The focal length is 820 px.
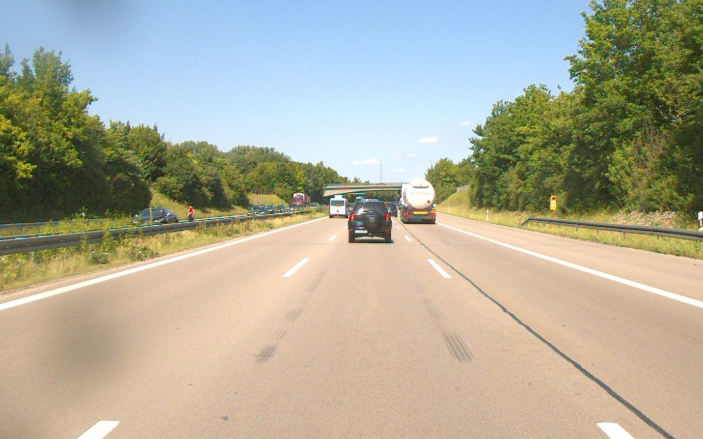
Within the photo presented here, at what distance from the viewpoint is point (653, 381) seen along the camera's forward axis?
23.8ft

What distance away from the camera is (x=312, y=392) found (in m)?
6.90

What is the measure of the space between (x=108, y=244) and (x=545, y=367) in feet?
57.3

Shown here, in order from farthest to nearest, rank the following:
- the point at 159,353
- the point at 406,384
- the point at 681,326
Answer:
the point at 681,326 > the point at 159,353 > the point at 406,384

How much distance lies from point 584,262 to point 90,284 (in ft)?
41.5

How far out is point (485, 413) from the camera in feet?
20.0

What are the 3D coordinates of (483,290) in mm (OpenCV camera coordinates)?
(2429, 1253, 15102)

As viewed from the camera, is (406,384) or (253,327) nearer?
(406,384)

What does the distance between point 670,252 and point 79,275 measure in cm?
1827

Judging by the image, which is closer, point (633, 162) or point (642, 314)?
point (642, 314)

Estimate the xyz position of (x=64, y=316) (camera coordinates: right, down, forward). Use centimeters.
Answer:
(-398, 128, 1163)

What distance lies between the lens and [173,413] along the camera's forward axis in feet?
20.3

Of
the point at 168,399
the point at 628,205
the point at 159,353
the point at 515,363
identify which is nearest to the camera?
the point at 168,399

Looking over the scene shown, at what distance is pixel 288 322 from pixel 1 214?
63154 millimetres

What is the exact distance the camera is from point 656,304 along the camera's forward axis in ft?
41.6

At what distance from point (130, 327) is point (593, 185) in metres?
44.1

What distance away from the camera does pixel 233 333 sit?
10063 millimetres

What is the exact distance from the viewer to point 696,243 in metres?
24.8

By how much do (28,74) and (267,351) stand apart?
7818cm

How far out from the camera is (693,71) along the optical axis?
3747cm

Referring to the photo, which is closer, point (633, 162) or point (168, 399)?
point (168, 399)

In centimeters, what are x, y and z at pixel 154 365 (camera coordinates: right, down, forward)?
(-191, 135, 809)

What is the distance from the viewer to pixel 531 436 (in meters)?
5.51
